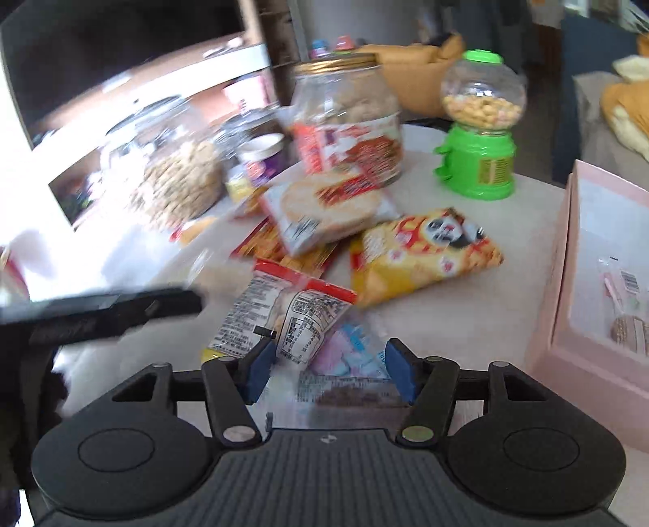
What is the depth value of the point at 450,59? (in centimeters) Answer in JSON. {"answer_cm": 102.7}
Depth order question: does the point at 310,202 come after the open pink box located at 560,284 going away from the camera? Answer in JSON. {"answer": true}
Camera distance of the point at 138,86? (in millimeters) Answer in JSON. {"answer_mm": 1300}
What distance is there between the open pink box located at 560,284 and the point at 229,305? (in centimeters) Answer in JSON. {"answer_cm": 22.4}
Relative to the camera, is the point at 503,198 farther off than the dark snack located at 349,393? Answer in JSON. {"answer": true}
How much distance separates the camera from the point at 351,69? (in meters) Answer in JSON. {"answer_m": 0.239}
